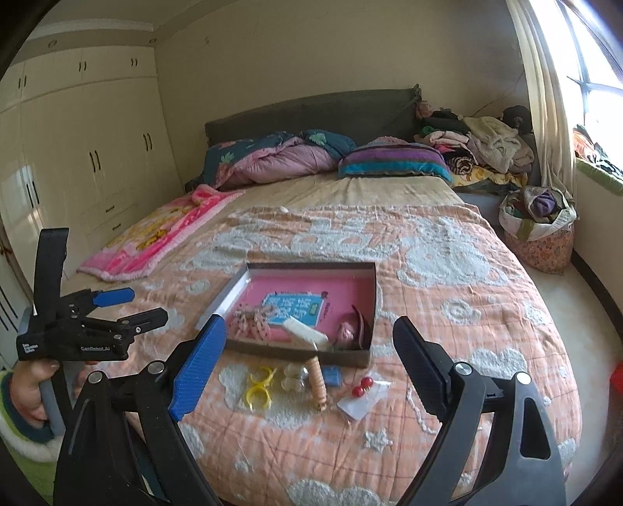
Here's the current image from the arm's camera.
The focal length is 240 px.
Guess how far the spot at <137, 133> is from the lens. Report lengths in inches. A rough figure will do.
It's roughly 76 in from the lens.
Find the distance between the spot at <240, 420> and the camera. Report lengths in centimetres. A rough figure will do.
The camera is 27 cm from the spot at <240, 420>.
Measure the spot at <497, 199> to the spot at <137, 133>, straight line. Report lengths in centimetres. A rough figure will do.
351 cm
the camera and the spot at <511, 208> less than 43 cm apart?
No.
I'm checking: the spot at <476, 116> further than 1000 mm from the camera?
Yes.
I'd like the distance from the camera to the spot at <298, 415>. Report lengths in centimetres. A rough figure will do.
The spot at <298, 415> sits about 27 cm away.
